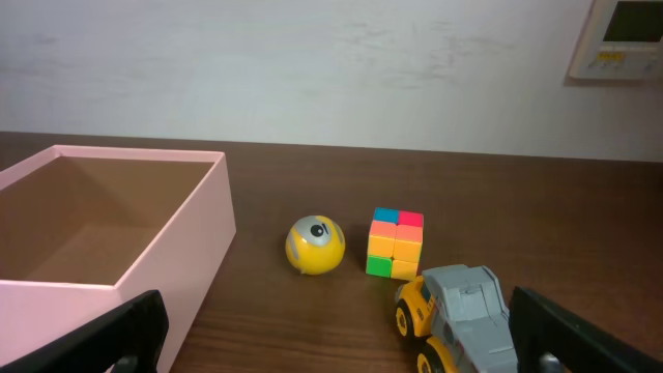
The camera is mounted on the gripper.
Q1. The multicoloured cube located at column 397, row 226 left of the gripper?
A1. no

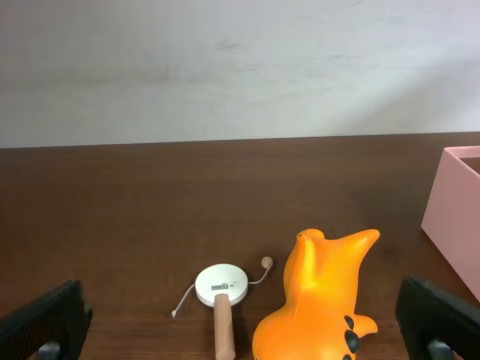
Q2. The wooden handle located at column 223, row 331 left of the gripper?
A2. yes

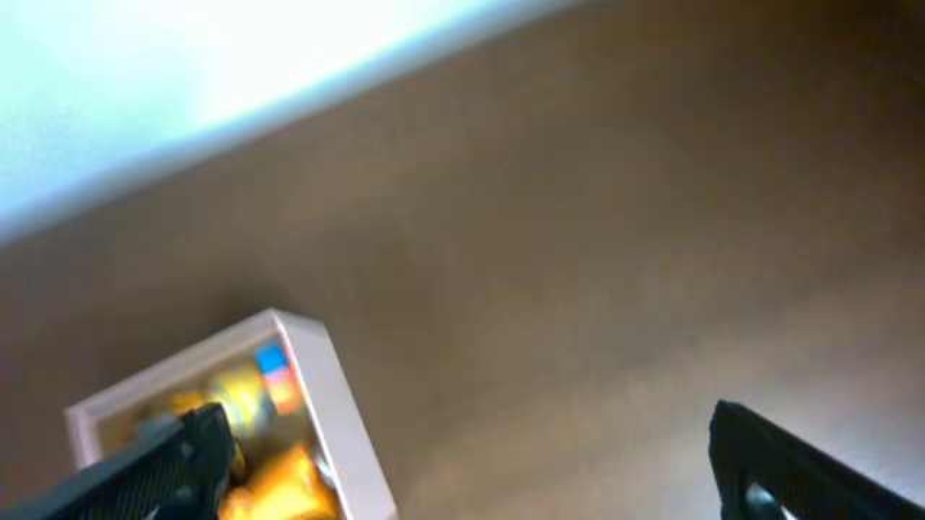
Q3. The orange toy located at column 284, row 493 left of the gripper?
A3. yes

